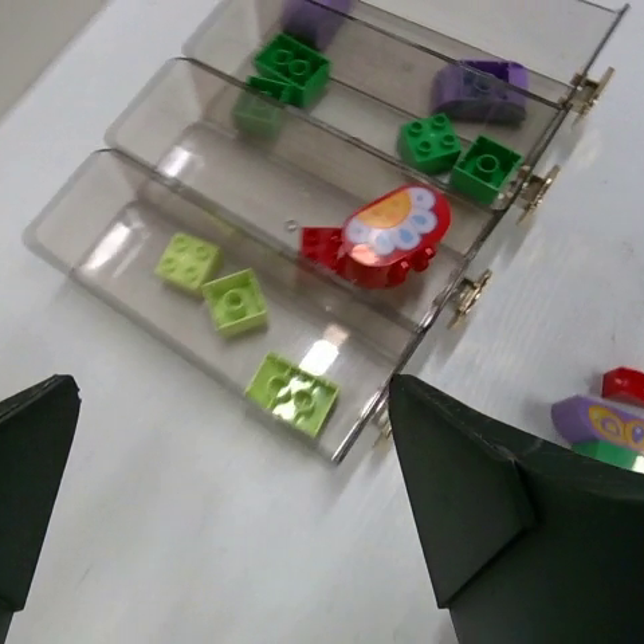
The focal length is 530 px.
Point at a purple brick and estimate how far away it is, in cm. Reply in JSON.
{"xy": [303, 23], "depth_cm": 37.2}
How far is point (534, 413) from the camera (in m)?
0.307
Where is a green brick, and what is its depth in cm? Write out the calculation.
Location: (297, 396)
Edges: (255, 376), (328, 413)
Size in pixels = sqrt((328 - 255)^2 + (413 - 376)^2) = 82 px
Physical size ≈ 4.7 cm
Depth = focal length * physical size / size in pixels = 530 * 4.7 / 82 = 30.4 cm
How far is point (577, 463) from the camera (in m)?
0.083
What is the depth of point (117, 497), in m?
0.319
